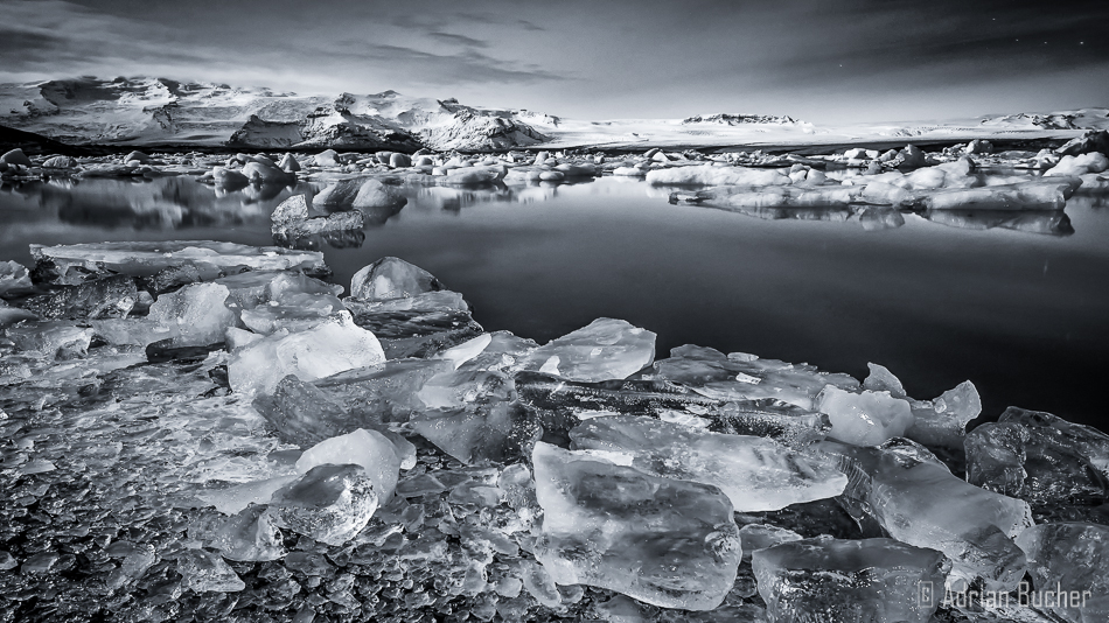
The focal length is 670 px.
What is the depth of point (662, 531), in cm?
151.1
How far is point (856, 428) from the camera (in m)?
1.90
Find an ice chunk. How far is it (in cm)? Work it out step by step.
Position in the image: (168, 257)
Opposite edges: (35, 259), (322, 257)
Size in pixels = sqrt((322 - 35)**2 + (259 - 257)**2) = 287 px
Physical size ~ 160.0 cm
Distance = focal length * physical size / size in pixels = 670 * 160.0 / 287 = 373.5 cm
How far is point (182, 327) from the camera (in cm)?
260.3
